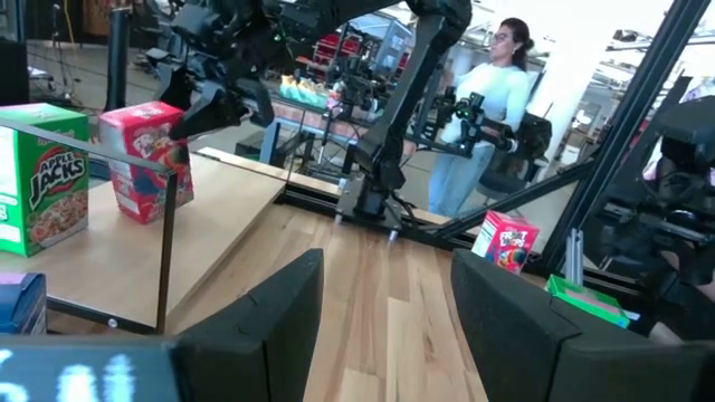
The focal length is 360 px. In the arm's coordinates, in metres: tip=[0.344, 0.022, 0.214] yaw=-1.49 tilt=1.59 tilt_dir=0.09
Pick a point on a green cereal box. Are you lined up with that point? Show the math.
Green cereal box: at (43, 166)
Spot straight below the gripper: below the image
Offset right in the image ≈ -0.270 m
Offset up in the image ≈ 0.201 m
Image right, in the arm's axes = (cos(yaw), sin(yaw)) = (cos(-1.49), sin(-1.49)) = (0.081, -0.997)
Image up, in the arm's axes = (-sin(yaw), cos(yaw)) = (0.997, 0.081)
Move = offset right × image right + offset up × image up = -0.270 × (0.081, -0.997) + 0.201 × (0.997, 0.081) = (0.179, 0.285) m
Goal = tip + move = (0.344, 0.022) + (0.179, 0.285) = (0.523, 0.307) m
Length of the move = √(0.179² + 0.285²) = 0.337 m
Lined up (within 0.02 m)? 0.337 ≥ 0.02, so no
